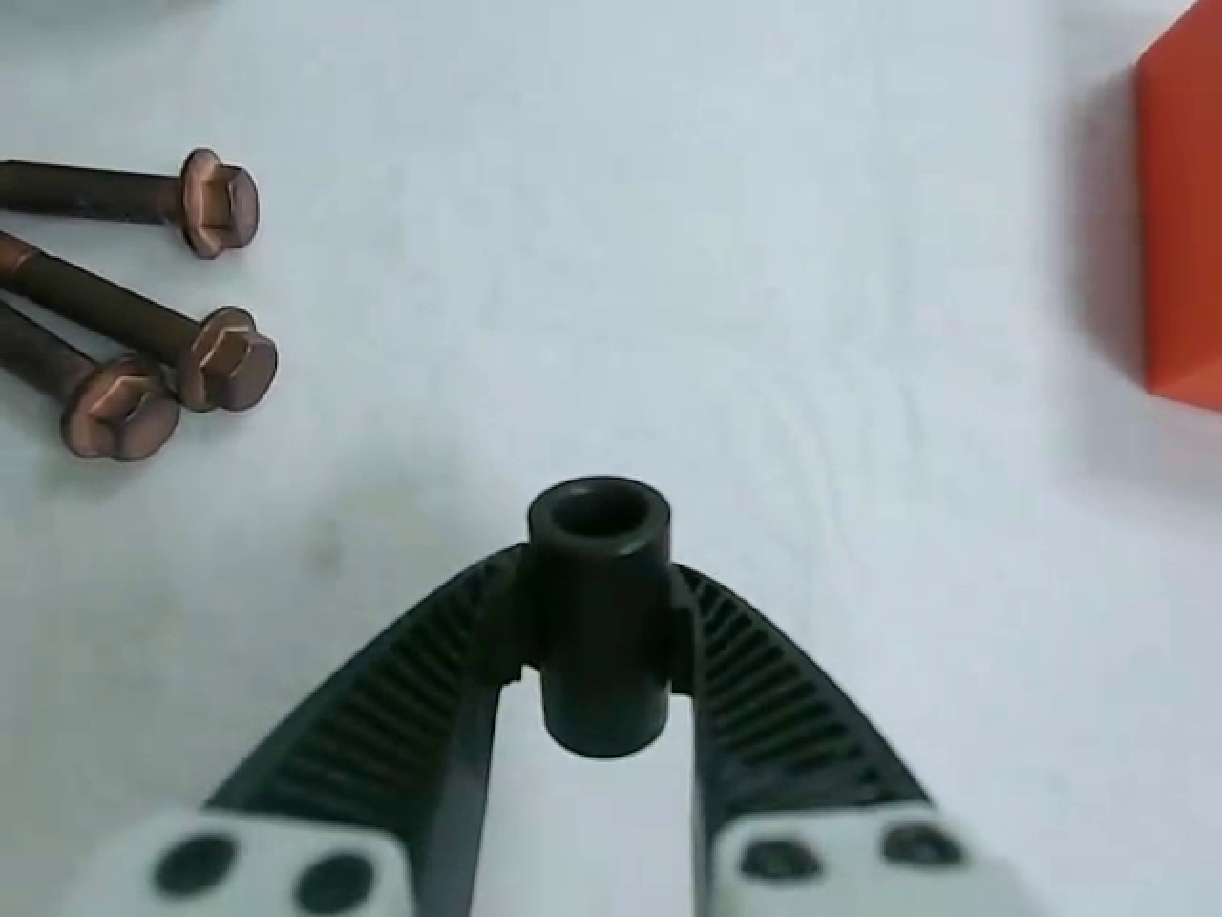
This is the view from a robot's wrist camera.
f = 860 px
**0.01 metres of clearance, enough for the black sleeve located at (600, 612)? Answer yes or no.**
no

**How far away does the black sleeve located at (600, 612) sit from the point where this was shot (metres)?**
0.118 metres

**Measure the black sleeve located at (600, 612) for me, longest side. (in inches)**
1.7 inches

